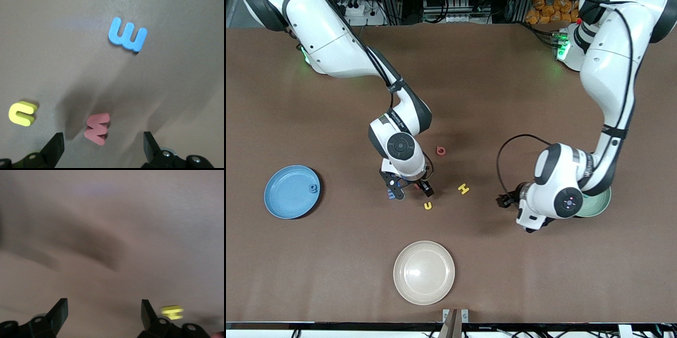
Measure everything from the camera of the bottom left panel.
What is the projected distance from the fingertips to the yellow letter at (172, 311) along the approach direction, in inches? 3.1 inches
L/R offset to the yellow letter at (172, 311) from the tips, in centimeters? Right: 11.9 centimeters
